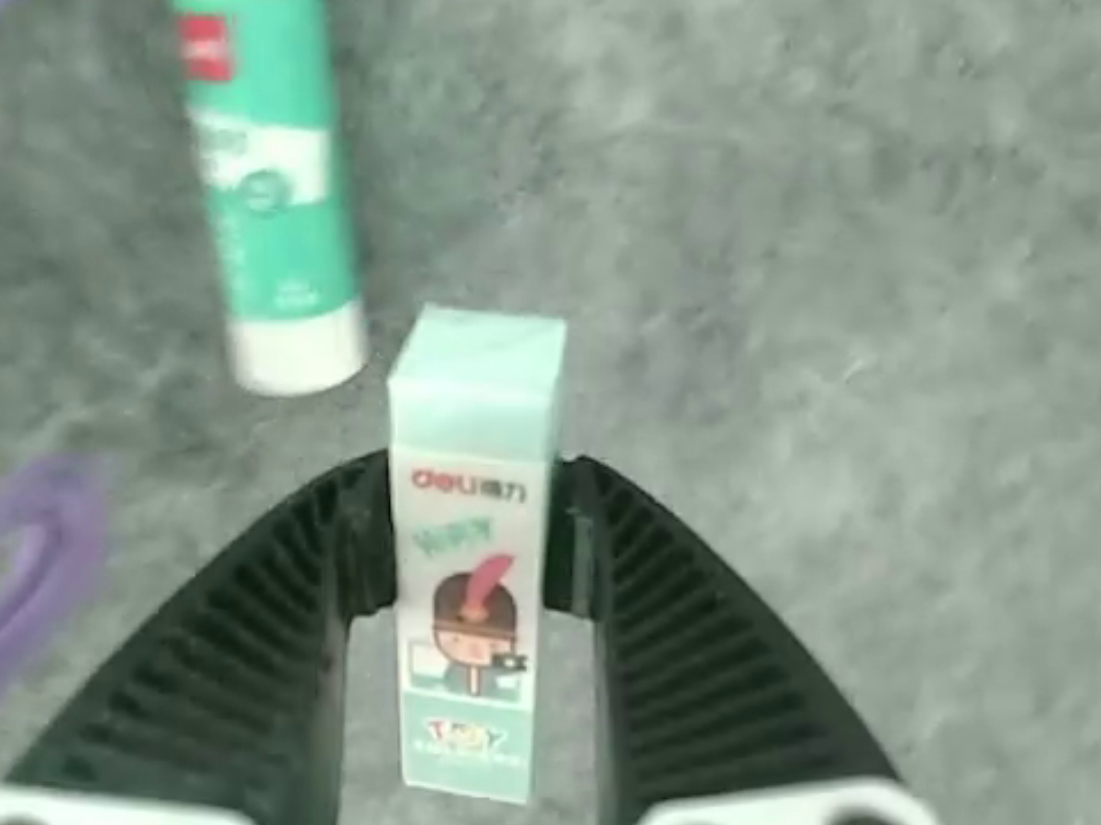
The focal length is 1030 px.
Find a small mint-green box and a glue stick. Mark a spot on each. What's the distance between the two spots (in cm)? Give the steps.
Small mint-green box: pixel (472, 630), depth ~ 13.1 cm
Glue stick: pixel (258, 182), depth ~ 14.8 cm
Gap across the image ~ 6.7 cm
Depth gap = 14.8 - 13.1 = 1.7 cm
Straight-line distance = sqrt(gap across the image**2 + depth gap**2) = sqrt(6.7**2 + 1.7**2) = 6.9 cm
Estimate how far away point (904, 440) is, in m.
0.184
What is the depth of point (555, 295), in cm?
17.4
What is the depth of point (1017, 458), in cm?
18.5
